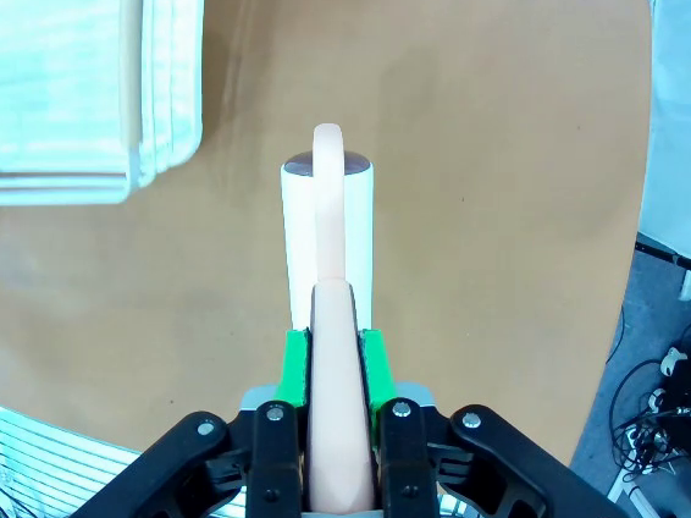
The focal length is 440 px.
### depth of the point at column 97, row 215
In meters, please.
0.401 metres

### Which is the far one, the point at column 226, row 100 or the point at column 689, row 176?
the point at column 689, row 176

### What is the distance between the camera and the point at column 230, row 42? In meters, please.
0.366 metres

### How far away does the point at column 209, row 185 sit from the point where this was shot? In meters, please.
0.394 metres

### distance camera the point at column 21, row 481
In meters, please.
0.599 metres

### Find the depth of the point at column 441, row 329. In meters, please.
0.419 metres

